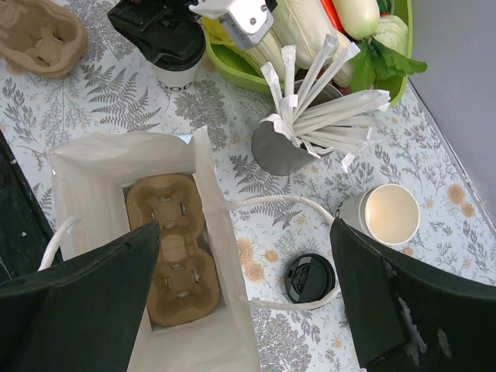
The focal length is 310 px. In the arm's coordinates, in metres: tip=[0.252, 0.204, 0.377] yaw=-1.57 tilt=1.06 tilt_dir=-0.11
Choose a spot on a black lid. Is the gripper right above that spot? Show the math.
Black lid: at (311, 278)
Where the gripper would land: (221, 234)
Error right in the image ≈ 0.180 m
Error up in the image ≈ -0.066 m
Image right, in the arm's axes = (cos(yaw), sin(yaw)) = (cos(-1.57), sin(-1.57)) = (0.001, -1.000)
Image up, in the arm's axes = (-sin(yaw), cos(yaw)) = (1.000, 0.001)
Move = error right × image right + error up × image up = 0.180 × (0.001, -1.000) + (-0.066) × (1.000, 0.001) = (-0.066, -0.180) m
Target = tip + move = (0.252, 0.204) + (-0.066, -0.180) = (0.186, 0.024) m
Distance to move = √((-0.066)² + (-0.180)²) = 0.192 m
Lined up (within 0.02 m)? 0.192 ≥ 0.02, so no
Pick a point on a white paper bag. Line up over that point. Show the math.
White paper bag: at (94, 166)
Where the gripper would land: (221, 234)
Error right in the image ≈ -0.114 m
Error up in the image ≈ 0.060 m
Image right, in the arm's axes = (cos(yaw), sin(yaw)) = (cos(-1.57), sin(-1.57)) = (0.001, -1.000)
Image up, in the arm's axes = (-sin(yaw), cos(yaw)) = (1.000, 0.001)
Move = error right × image right + error up × image up = -0.114 × (0.001, -1.000) + 0.060 × (1.000, 0.001) = (0.060, 0.114) m
Target = tip + move = (0.252, 0.204) + (0.060, 0.114) = (0.312, 0.318) m
Distance to move = √(0.060² + 0.114²) = 0.129 m
Already lined up (within 0.02 m)? 0.129 ≥ 0.02, so no
